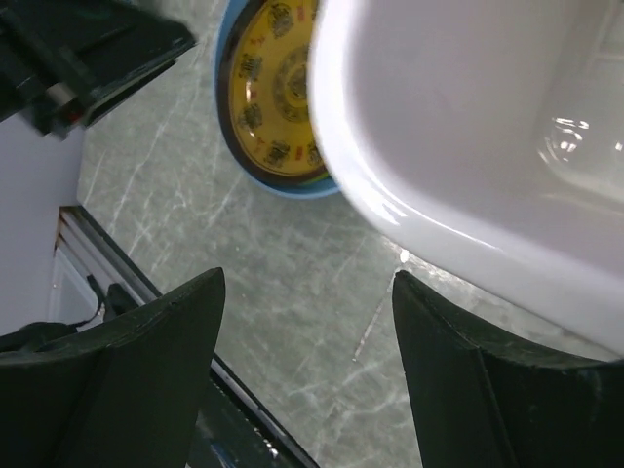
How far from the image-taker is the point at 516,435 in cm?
5.8

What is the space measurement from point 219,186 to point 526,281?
0.341 m

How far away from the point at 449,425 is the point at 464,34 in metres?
0.100

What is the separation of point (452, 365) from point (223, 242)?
32.2 cm

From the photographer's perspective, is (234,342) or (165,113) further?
(165,113)

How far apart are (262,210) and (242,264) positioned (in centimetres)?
5.9

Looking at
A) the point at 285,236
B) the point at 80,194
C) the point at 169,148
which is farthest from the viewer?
the point at 80,194

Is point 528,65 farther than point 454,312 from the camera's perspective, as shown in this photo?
Yes

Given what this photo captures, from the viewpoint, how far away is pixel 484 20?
0.366ft

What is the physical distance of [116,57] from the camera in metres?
0.202

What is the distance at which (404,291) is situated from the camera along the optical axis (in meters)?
0.124

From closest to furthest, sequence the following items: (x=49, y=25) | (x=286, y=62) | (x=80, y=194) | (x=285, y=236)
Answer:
(x=49, y=25) < (x=286, y=62) < (x=285, y=236) < (x=80, y=194)

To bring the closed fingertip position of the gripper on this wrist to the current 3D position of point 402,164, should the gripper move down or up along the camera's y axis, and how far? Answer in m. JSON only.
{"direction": "up", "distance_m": 0.033}

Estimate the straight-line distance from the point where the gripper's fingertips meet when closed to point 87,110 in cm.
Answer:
14.9

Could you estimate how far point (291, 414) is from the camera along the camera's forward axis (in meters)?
0.337

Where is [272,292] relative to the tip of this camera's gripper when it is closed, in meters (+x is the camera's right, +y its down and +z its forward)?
(-0.036, 0.035, 0.191)

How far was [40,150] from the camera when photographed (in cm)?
53.9

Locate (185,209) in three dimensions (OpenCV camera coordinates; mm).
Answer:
(-144, -25, 411)

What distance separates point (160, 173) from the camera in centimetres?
43.6

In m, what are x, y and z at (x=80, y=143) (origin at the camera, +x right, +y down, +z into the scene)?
(-0.358, -0.132, 0.568)

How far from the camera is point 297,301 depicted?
12.70 inches

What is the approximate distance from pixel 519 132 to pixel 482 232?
12.2 centimetres

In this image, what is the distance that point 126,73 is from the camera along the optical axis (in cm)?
20.4

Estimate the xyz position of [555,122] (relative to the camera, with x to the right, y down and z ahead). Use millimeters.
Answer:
(117, -54, 188)

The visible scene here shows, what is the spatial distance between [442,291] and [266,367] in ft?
0.610

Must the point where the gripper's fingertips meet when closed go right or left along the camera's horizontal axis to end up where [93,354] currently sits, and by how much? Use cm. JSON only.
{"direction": "left", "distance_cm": 3.5}

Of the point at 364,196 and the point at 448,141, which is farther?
the point at 448,141
